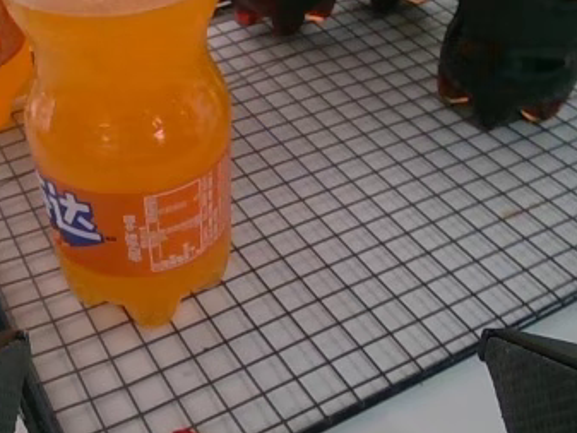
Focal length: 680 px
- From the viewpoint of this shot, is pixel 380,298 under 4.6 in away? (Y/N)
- N
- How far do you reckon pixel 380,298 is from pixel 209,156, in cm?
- 8.8 cm
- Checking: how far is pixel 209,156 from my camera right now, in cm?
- 19.5 cm
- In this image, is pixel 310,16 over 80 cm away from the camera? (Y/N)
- N
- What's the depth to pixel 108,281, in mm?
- 210 mm
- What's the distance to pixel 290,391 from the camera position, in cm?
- 21.6 cm
